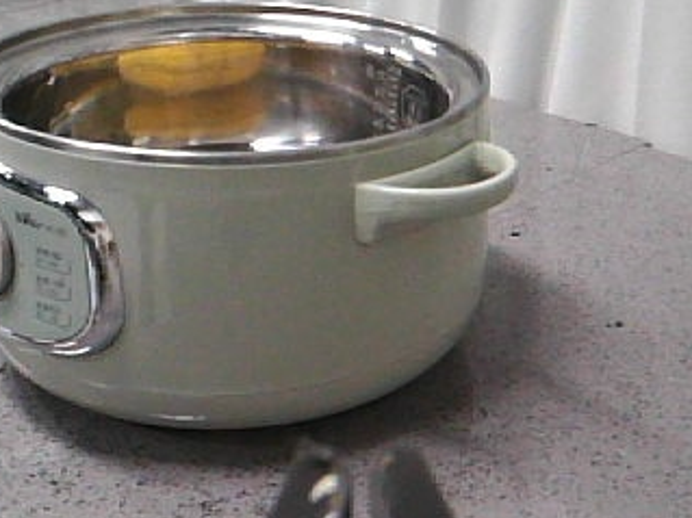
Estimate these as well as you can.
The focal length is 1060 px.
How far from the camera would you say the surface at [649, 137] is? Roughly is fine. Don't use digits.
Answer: Seventy-eight centimetres
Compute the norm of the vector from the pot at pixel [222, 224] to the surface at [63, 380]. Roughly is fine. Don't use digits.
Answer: Ten centimetres
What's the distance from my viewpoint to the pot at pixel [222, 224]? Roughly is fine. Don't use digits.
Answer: Thirty-nine centimetres
